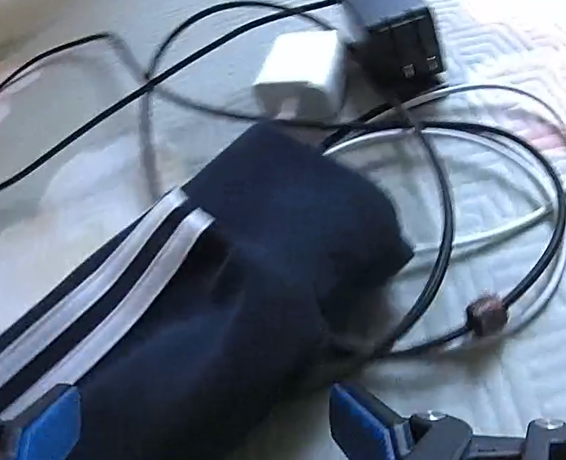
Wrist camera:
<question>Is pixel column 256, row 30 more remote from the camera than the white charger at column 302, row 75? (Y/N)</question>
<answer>Y</answer>
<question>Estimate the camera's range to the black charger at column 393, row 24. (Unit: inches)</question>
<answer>9.9 inches</answer>
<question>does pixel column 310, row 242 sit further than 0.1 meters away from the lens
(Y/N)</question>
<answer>Y</answer>
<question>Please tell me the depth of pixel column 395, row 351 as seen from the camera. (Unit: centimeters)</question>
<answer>19.0 centimeters</answer>
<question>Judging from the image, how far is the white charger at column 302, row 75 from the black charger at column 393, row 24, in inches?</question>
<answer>2.1 inches</answer>
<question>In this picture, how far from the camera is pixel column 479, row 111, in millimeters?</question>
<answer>255 millimeters</answer>
